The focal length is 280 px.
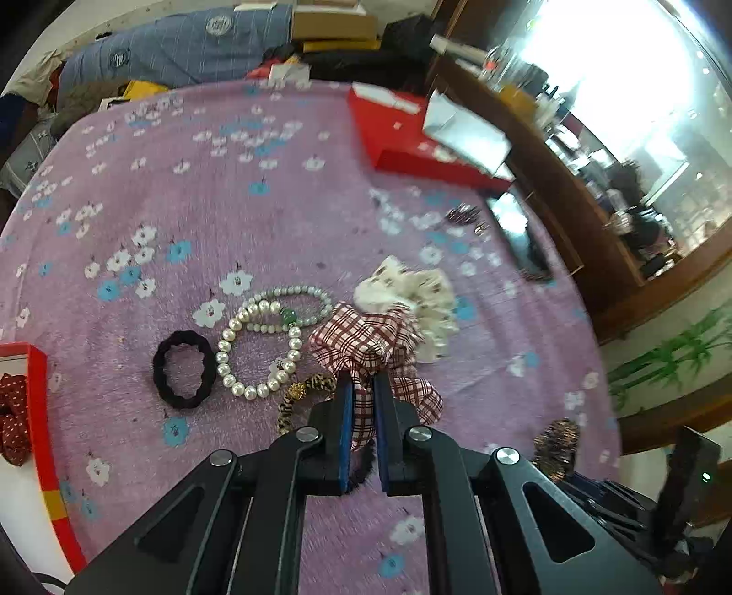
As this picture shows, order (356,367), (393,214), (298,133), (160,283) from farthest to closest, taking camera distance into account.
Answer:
(298,133)
(393,214)
(160,283)
(356,367)

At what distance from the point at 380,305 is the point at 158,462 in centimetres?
20.4

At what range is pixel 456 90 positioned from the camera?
2.334 ft

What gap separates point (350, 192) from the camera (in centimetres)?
29.8

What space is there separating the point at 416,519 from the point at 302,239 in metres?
0.26

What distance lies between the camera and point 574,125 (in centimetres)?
56.8

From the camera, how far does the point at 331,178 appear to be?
0.30 meters

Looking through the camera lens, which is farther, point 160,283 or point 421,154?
point 421,154

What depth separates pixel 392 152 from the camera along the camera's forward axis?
30.7 centimetres

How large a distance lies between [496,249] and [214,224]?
0.33m

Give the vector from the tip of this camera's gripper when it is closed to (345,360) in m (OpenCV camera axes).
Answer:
(-0.009, -0.009, 0.001)

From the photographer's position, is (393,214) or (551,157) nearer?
(393,214)

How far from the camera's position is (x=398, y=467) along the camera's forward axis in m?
0.07

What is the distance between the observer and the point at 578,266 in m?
0.46

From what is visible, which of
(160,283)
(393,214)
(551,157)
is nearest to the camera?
(160,283)

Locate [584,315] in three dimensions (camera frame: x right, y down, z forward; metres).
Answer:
(0.328, 0.014, 0.325)

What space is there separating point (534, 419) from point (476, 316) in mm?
128

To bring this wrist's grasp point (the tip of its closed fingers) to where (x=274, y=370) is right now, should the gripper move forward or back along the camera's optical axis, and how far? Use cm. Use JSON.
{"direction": "forward", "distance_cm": 6.6}

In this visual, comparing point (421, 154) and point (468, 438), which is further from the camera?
point (421, 154)

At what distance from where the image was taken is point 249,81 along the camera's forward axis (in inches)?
13.70

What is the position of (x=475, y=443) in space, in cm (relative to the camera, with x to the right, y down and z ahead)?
(9.6, 12.0, 21.1)

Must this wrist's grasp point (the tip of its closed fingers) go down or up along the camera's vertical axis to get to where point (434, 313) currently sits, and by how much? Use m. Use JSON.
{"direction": "up", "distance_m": 0.029}

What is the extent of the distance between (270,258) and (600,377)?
0.45 m

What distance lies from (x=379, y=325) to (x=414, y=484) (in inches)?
3.60

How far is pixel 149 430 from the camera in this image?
0.14 meters

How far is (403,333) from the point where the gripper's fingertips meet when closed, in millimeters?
34

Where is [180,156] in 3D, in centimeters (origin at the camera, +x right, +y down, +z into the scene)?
(-23.1, -18.7, 26.0)
